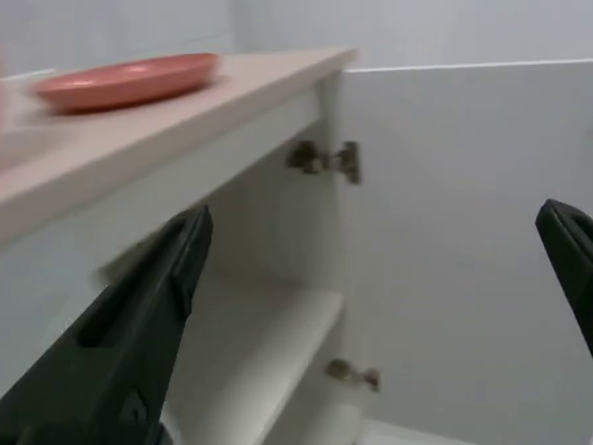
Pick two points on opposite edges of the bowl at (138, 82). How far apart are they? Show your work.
True size ≈ 15.1 cm
Endpoints: (44, 98), (216, 69)
Apparent size = √((216 - 44)² + (98 - 69)²) = 174 px
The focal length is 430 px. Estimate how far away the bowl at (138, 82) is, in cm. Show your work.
Distance = focal length × true size / apparent size = 430 × 15.1 / 174 = 37.3 cm
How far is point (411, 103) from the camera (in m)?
0.542
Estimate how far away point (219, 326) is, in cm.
66.9
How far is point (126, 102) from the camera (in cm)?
38.0
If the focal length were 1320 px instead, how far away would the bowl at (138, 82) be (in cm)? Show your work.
Distance = focal length × true size / apparent size = 1320 × 15.1 / 174 = 114.6 cm
